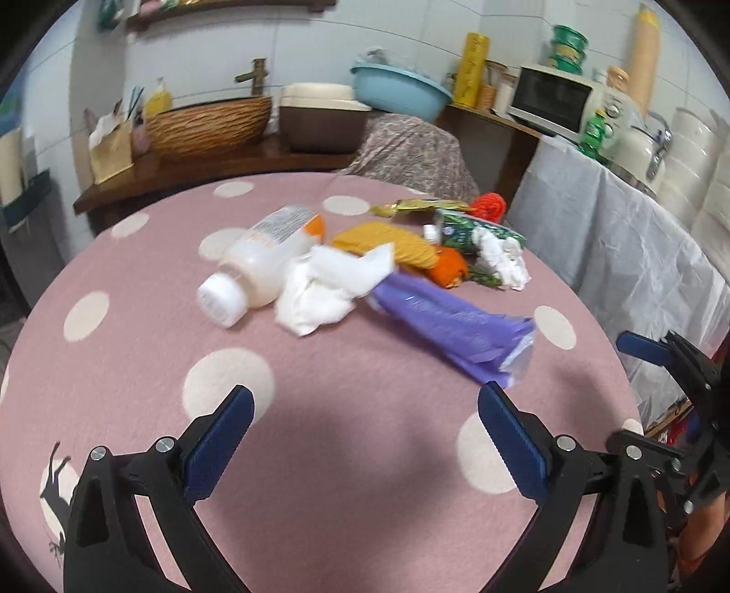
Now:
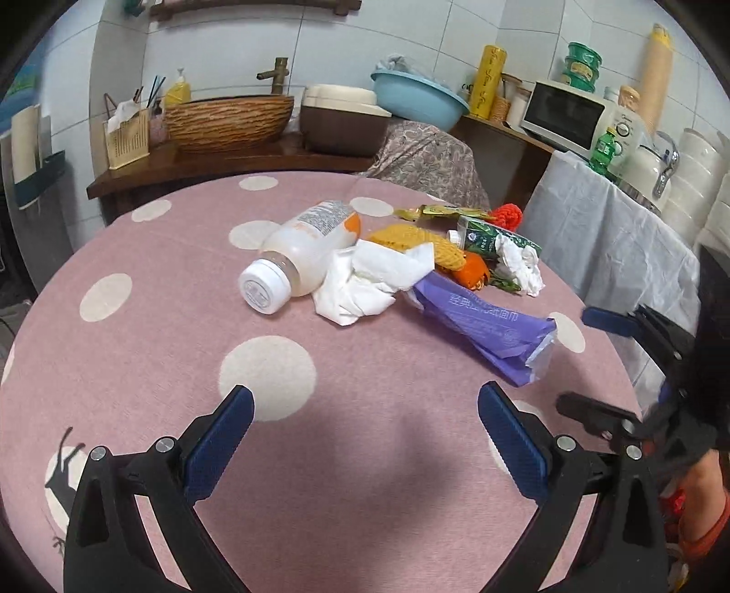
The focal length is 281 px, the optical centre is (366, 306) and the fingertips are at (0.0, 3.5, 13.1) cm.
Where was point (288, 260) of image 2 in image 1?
[243, 272]
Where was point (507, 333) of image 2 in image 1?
[477, 337]
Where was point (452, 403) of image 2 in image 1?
[419, 413]
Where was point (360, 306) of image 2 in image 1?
[318, 315]
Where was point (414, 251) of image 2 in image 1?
[371, 254]
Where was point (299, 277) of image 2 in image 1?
[255, 288]
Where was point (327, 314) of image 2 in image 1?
[285, 325]
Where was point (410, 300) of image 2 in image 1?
[372, 306]
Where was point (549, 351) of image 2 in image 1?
[529, 352]
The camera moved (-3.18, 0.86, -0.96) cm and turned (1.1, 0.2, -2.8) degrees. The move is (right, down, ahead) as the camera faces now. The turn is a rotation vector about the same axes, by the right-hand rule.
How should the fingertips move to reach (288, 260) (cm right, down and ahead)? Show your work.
In image 1: (243, 272)
Lens distortion: too large to triangulate
Depth ~ 20.1 cm
Right of the camera ~ -5.8 cm
Down from the camera ~ -3.4 cm
From the fingertips = (right, down, depth) - fingertips = (-5.8, -3.4, 20.1) - (0.0, 3.5, 13.1) = (-5.8, -6.9, 7.0) cm
Between the fingers? no
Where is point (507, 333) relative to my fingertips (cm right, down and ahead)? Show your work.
In image 1: (477, 337)
Lens distortion: too large to triangulate
Depth ~ 19.4 cm
Right of the camera ~ 10.7 cm
Down from the camera ~ 2.1 cm
From the fingertips = (right, down, depth) - fingertips = (10.7, 2.1, 19.4) - (0.0, 3.5, 13.1) = (10.7, -1.4, 6.3) cm
Between the fingers? no
